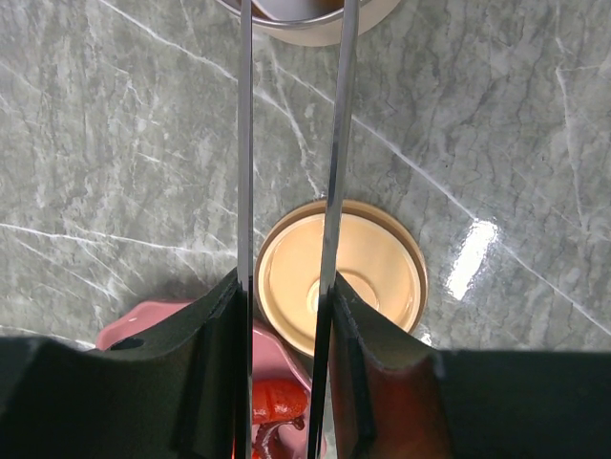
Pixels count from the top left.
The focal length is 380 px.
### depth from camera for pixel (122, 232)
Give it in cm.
I'd say 28.2 cm.

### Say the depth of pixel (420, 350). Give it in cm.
7.3 cm, roughly.

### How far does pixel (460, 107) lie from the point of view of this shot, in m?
About 0.209 m.

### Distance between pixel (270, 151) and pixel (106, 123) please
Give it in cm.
About 12.1 cm, straight-line.

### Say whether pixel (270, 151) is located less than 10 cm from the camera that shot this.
No

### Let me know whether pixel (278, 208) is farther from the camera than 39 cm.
No

